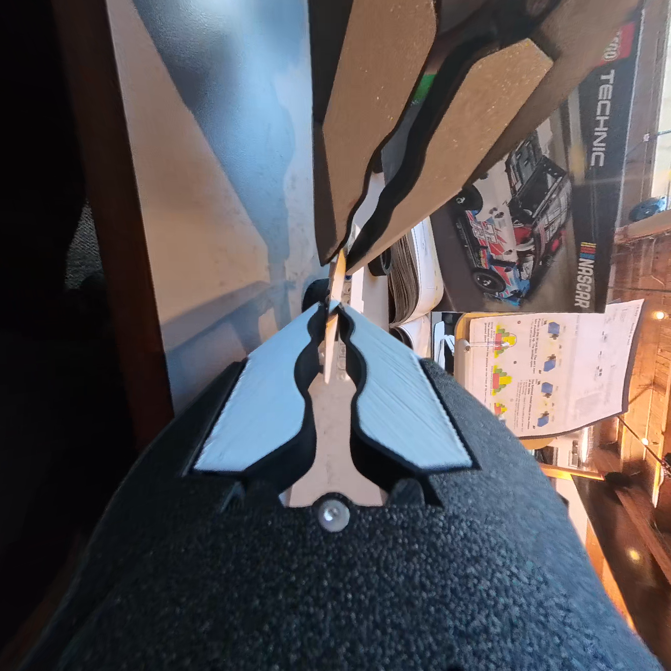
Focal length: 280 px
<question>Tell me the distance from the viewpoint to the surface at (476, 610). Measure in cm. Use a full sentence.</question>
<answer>The distance between the camera and the surface at (476, 610) comes out to 4.1cm.</answer>
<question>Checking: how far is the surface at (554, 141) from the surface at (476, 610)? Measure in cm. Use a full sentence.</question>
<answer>The straight-line distance between the surface at (554, 141) and the surface at (476, 610) is 58.1cm.</answer>
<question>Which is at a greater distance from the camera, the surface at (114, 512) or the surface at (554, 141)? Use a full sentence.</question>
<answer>Depth comparison of the surface at (114, 512) and the surface at (554, 141): the farther is the surface at (554, 141).</answer>
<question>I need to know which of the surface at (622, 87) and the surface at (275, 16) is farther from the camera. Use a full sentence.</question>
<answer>Between the surface at (622, 87) and the surface at (275, 16), the more distant from the lens is the surface at (622, 87).</answer>
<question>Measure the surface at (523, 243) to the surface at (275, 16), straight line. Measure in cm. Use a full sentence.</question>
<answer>The surface at (275, 16) lies at a distance from the surface at (523, 243) of about 44.8cm.</answer>
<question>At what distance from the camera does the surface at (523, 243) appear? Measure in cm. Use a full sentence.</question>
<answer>The image puts the surface at (523, 243) at a depth of 45.1cm.</answer>
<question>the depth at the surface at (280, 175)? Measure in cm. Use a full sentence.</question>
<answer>Seen from the camera, the surface at (280, 175) lies at a depth of 16.1cm.</answer>
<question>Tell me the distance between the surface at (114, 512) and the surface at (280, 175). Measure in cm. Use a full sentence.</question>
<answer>The distance separating the surface at (114, 512) and the surface at (280, 175) is roughly 16.5cm.</answer>
